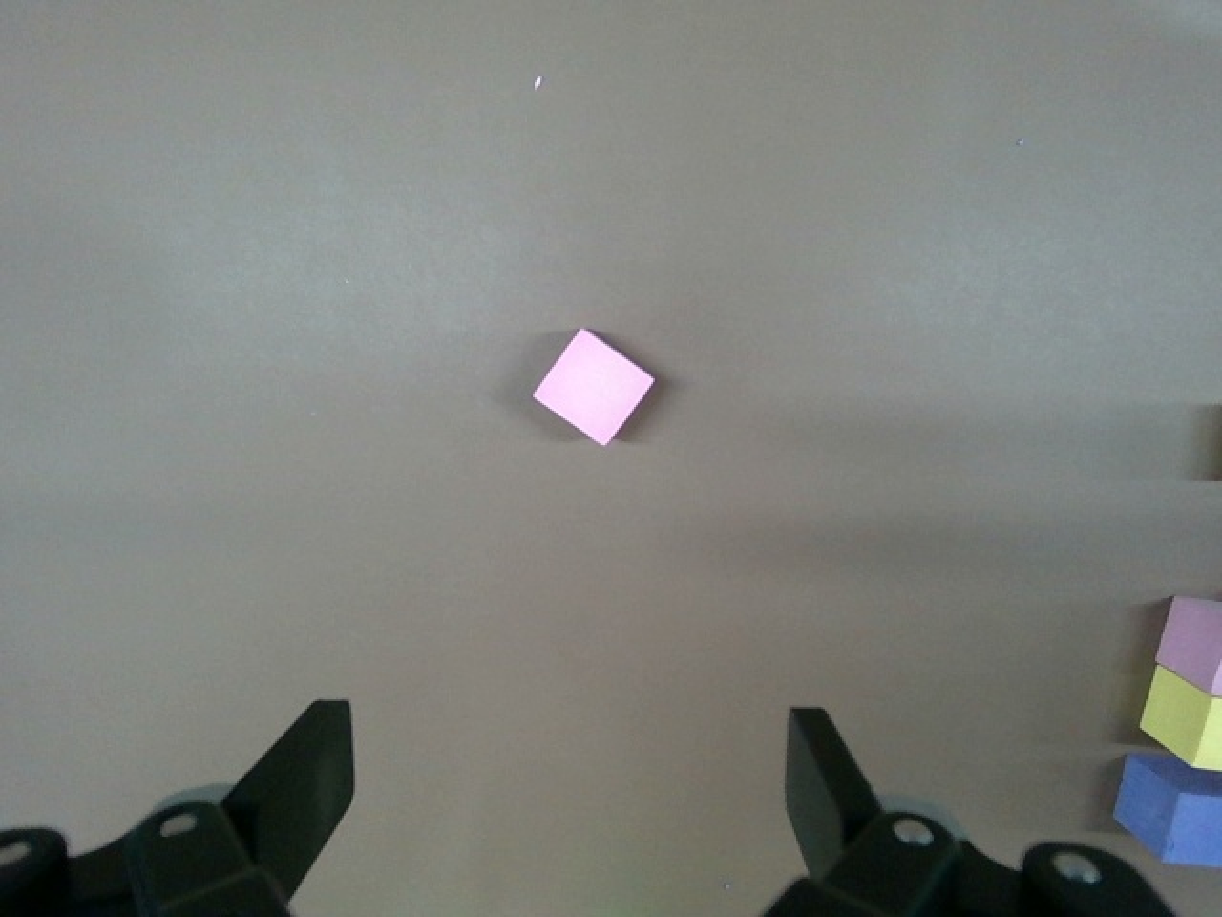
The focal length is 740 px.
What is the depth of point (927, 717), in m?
0.630
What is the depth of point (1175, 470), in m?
0.591
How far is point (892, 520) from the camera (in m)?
0.600
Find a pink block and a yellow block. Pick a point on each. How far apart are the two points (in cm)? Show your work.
Pink block: at (596, 386), depth ≈ 52.4 cm
Yellow block: at (1180, 717), depth ≈ 59.3 cm
Gap in the image plane ≈ 53.7 cm
Depth gap = 59.3 - 52.4 = 6.9 cm
Total distance = √(gap in the image plane² + depth gap²) = √(53.7² + 6.9²) = 54.1 cm
